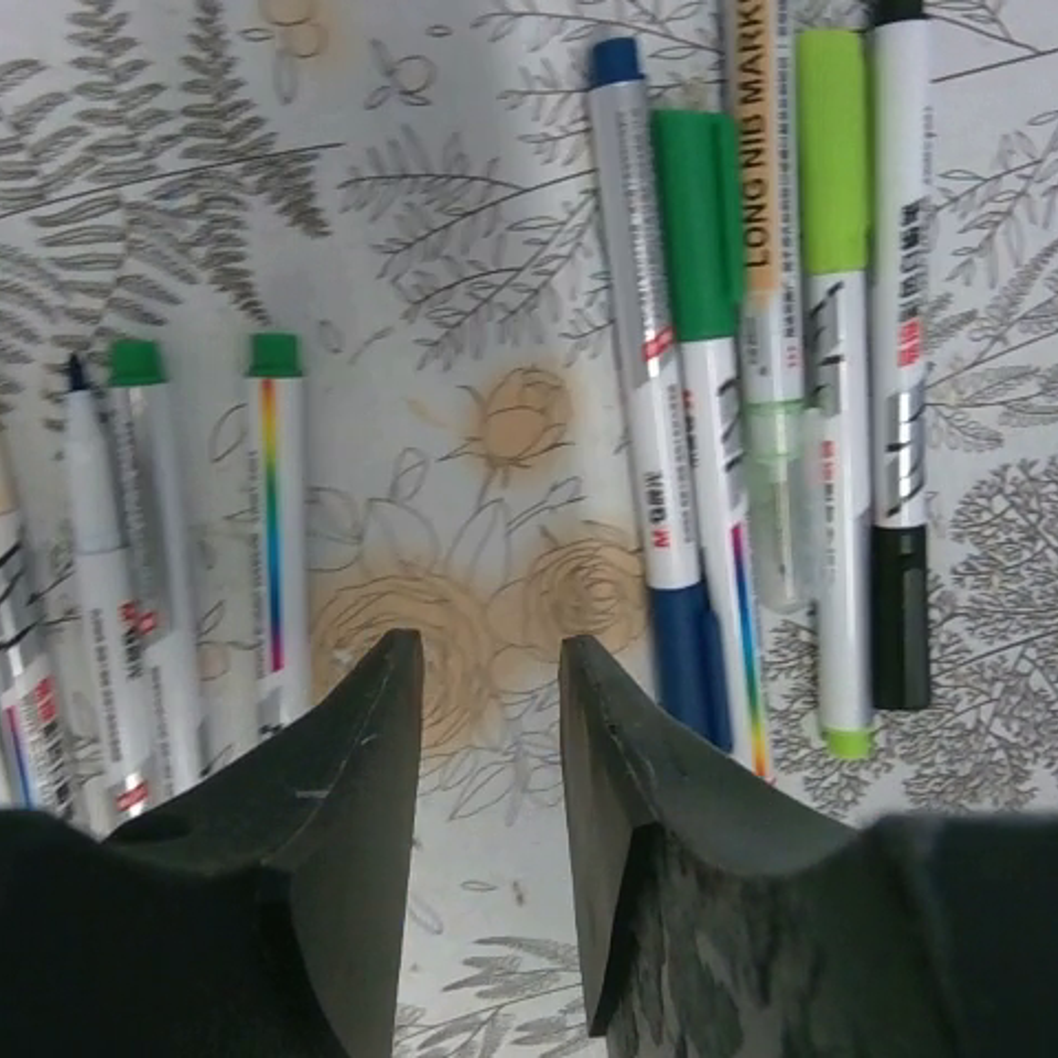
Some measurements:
[request] I'm about to grab the green cap at (697, 142). How wide is it? Tell me briefly.
[reply] The width of the green cap at (697, 142) is 0.5 inches.
[request] What is the true length of the green cap at (697, 142), not its size in pixels? Tell me briefly.
[reply] The span of the green cap at (697, 142) along its longest direction is 1.5 inches.
